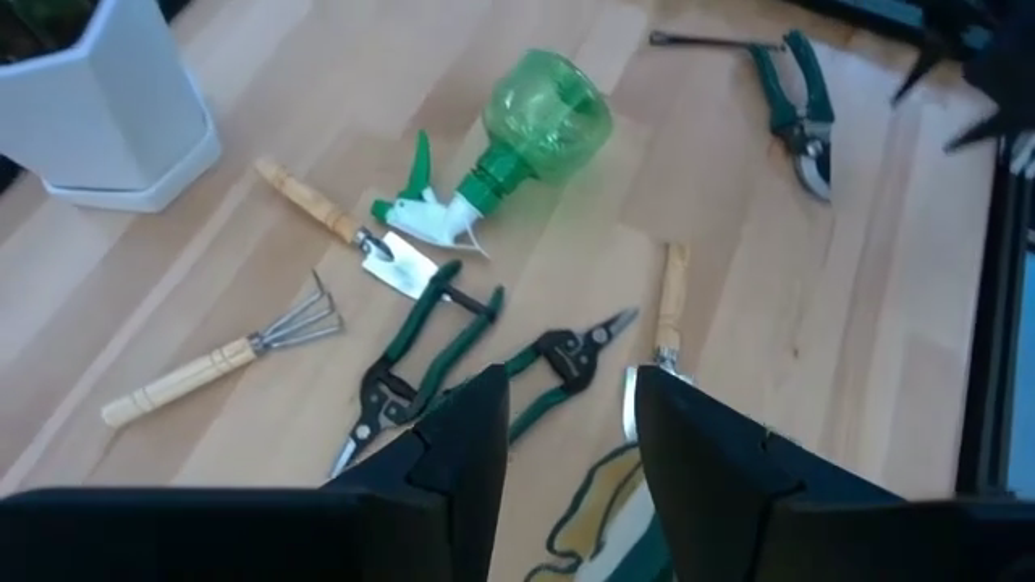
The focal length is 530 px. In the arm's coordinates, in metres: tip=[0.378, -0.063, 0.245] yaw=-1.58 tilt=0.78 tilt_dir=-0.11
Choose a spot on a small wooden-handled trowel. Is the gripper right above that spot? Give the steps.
Small wooden-handled trowel: pixel (332, 219)
Where the gripper would land: (502, 486)
Offset right in the image ≈ -0.128 m
Offset up in the image ≈ 0.180 m
Image right, in the arm's axes = (cos(yaw), sin(yaw)) = (cos(-1.58), sin(-1.58)) = (-0.009, -1.000)
Image up, in the arm's axes = (-sin(yaw), cos(yaw)) = (1.000, -0.009)
Move = offset right × image right + offset up × image up = -0.128 × (-0.009, -1.000) + 0.180 × (1.000, -0.009) = (0.181, 0.126) m
Target = tip + move = (0.378, -0.063) + (0.181, 0.126) = (0.559, 0.063) m
Distance to move = √(0.181² + 0.126²) = 0.221 m
Lined up (within 0.02 m)? 0.221 ≥ 0.02, so no
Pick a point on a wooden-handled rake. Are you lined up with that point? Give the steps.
Wooden-handled rake: pixel (219, 364)
Where the gripper would land: (502, 486)
Offset right in the image ≈ -0.188 m
Offset up in the image ≈ 0.072 m
Image right, in the arm's axes = (cos(yaw), sin(yaw)) = (cos(-1.58), sin(-1.58)) = (-0.009, -1.000)
Image up, in the arm's axes = (-sin(yaw), cos(yaw)) = (1.000, -0.009)
Move = offset right × image right + offset up × image up = -0.188 × (-0.009, -1.000) + 0.072 × (1.000, -0.009) = (0.074, 0.187) m
Target = tip + move = (0.378, -0.063) + (0.074, 0.187) = (0.452, 0.124) m
Distance to move = √(0.074² + 0.187²) = 0.201 m
Lined up (within 0.02 m)? 0.201 ≥ 0.02, so no
